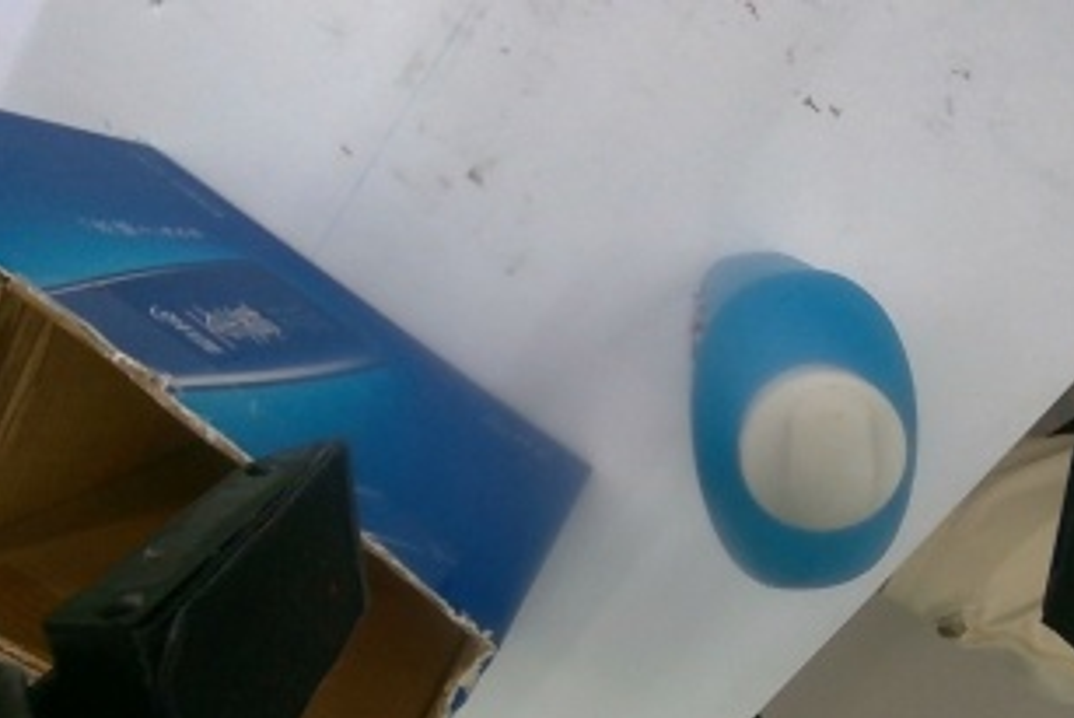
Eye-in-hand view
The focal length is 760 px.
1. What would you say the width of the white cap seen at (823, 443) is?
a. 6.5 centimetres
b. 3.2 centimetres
b. 3.2 centimetres
